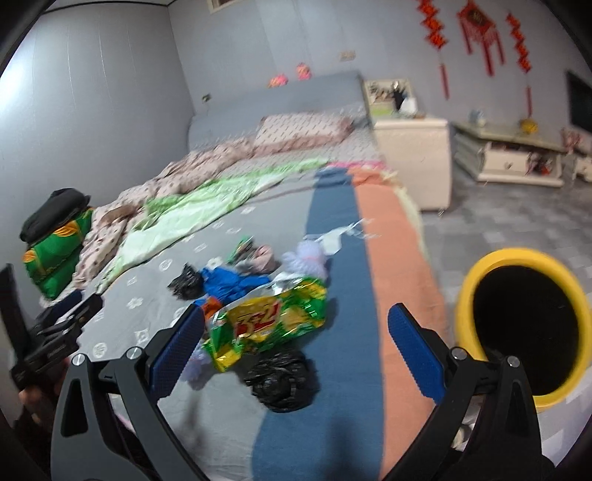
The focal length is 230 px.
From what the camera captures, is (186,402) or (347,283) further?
(347,283)

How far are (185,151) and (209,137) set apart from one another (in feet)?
1.237

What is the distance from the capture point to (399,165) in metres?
1.180

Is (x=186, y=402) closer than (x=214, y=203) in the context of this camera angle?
Yes

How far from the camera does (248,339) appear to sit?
9.39 inches

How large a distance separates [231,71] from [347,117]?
59.96 inches

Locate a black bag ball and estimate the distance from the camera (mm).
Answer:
(281, 381), 201 mm

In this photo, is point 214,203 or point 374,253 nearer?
point 374,253

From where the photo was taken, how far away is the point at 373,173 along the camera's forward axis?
0.662 metres

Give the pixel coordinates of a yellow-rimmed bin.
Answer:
(525,326)

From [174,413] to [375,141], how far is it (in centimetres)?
140.6

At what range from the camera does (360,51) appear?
1612 mm

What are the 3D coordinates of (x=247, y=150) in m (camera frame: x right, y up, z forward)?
(-0.420, 0.755, 1.779)

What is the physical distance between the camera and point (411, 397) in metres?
0.180

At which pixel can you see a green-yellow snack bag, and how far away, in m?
[266,322], 0.247 m

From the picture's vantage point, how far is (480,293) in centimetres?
25.5

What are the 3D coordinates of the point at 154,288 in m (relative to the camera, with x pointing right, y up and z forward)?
(-0.369, -0.124, 0.495)

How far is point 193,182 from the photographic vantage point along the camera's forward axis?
4.570 feet

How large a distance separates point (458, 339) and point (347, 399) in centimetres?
15.2

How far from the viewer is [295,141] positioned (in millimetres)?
1623
